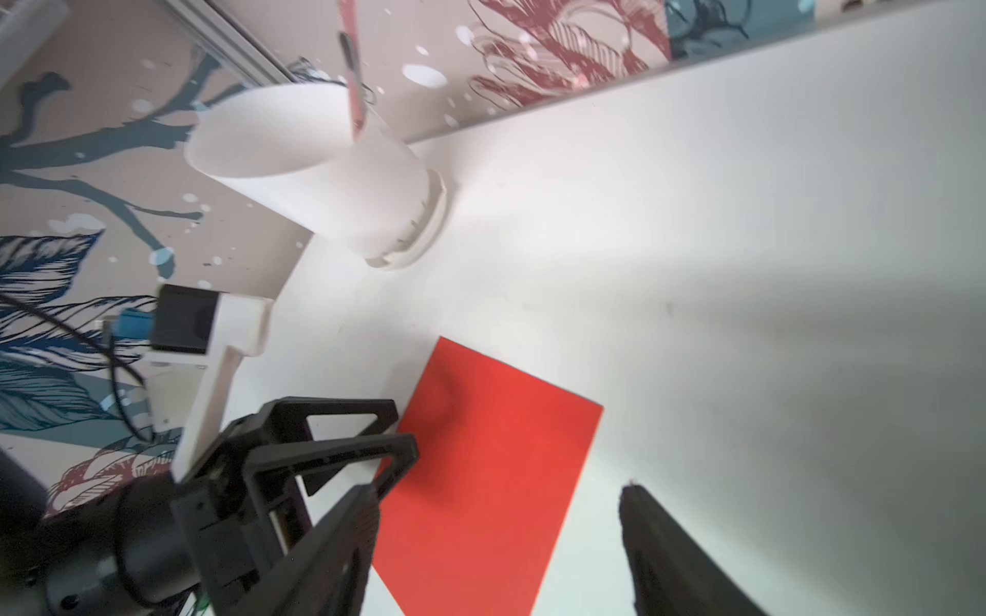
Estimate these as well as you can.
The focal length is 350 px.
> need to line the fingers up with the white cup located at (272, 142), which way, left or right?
The white cup located at (272, 142)? left.
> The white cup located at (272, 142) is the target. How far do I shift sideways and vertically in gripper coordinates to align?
Move the gripper 206 millimetres to the left and 70 millimetres up.
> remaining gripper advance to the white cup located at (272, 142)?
Close to 280 millimetres.
